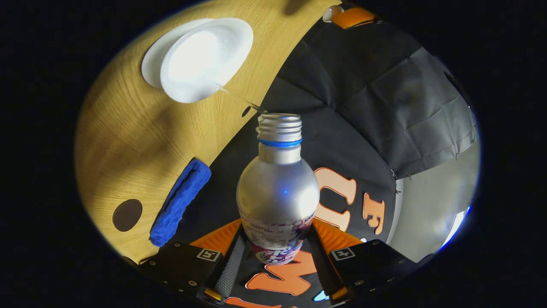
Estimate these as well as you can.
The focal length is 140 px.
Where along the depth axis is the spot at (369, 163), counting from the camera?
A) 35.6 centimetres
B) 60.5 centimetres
B)
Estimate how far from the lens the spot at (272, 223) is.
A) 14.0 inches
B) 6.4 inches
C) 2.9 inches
C)
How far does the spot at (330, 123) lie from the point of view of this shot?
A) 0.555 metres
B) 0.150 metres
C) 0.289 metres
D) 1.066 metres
A)
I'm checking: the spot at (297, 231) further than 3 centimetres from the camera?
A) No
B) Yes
B)
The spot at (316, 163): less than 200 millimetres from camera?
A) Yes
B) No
B)
